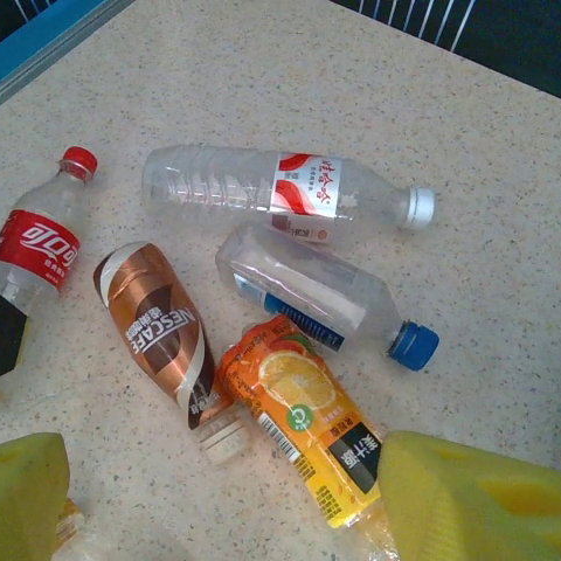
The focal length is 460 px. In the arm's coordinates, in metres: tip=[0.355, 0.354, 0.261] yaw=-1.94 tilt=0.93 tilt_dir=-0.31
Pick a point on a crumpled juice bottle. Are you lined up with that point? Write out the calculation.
Crumpled juice bottle: pixel (302, 410)
Spot straight below the gripper: (254, 499)
Gap right in the picture ≈ 0.032 m
Gap up in the picture ≈ 0.047 m
Picture right, in the arm's axes = (cos(yaw), sin(yaw)) = (cos(-1.94), sin(-1.94)) = (-0.361, -0.933)
Picture up, in the arm's axes = (-sin(yaw), cos(yaw)) = (0.933, -0.361)
Move = gap right · picture right + gap up · picture up = 0.032 · (-0.361, -0.933) + 0.047 · (0.933, -0.361) = (0.032, -0.047) m
Target = tip + move = (0.355, 0.354) + (0.032, -0.047) = (0.387, 0.307) m
Distance to move = √(0.032² + (-0.047)²) = 0.057 m
Lined up (within 0.02 m)? 0.057 ≥ 0.02, so no
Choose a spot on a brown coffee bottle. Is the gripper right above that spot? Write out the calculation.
Brown coffee bottle: pixel (158, 339)
Spot straight below the gripper: (254, 499)
Gap right in the picture ≈ -0.059 m
Gap up in the picture ≈ 0.097 m
Picture right, in the arm's axes = (cos(yaw), sin(yaw)) = (cos(-1.94), sin(-1.94)) = (-0.361, -0.933)
Picture up, in the arm's axes = (-sin(yaw), cos(yaw)) = (0.933, -0.361)
Move = gap right · picture right + gap up · picture up = -0.059 · (-0.361, -0.933) + 0.097 · (0.933, -0.361) = (0.112, 0.020) m
Target = tip + move = (0.355, 0.354) + (0.112, 0.020) = (0.467, 0.374) m
Distance to move = √(0.112² + 0.020²) = 0.114 m
Lined up (within 0.02 m)? 0.114 ≥ 0.02, so no
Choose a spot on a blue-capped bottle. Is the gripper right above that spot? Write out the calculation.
Blue-capped bottle: pixel (313, 292)
Spot straight below the gripper: (254, 499)
Gap right in the picture ≈ 0.048 m
Gap up in the picture ≈ 0.128 m
Picture right, in the arm's axes = (cos(yaw), sin(yaw)) = (cos(-1.94), sin(-1.94)) = (-0.361, -0.933)
Picture up, in the arm's axes = (-sin(yaw), cos(yaw)) = (0.933, -0.361)
Move = gap right · picture right + gap up · picture up = 0.048 · (-0.361, -0.933) + 0.128 · (0.933, -0.361) = (0.102, -0.091) m
Target = tip + move = (0.355, 0.354) + (0.102, -0.091) = (0.457, 0.263) m
Distance to move = √(0.102² + (-0.091)²) = 0.137 m
Lined up (within 0.02 m)? 0.137 ≥ 0.02, so no
